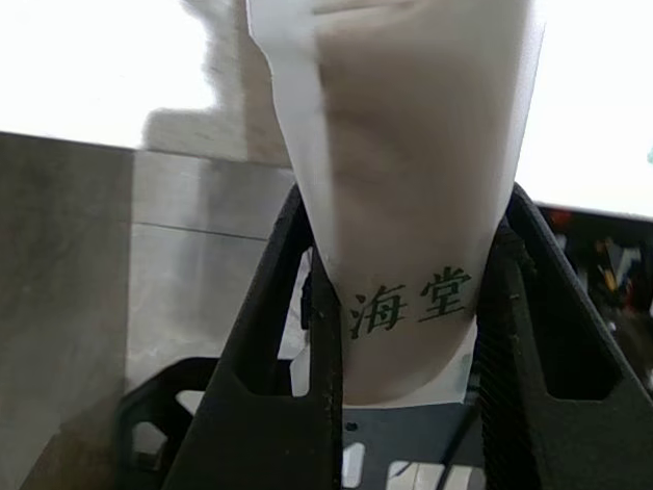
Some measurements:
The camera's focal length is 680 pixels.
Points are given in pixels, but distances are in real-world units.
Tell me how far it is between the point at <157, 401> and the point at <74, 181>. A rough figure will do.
57 cm.

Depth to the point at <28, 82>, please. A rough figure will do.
23 cm.

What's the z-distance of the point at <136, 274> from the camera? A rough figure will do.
122 cm.

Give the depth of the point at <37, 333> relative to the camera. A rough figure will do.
82 cm.

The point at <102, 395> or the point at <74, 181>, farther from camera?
The point at <102, 395>.

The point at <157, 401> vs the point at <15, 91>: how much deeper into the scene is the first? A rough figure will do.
14 cm.

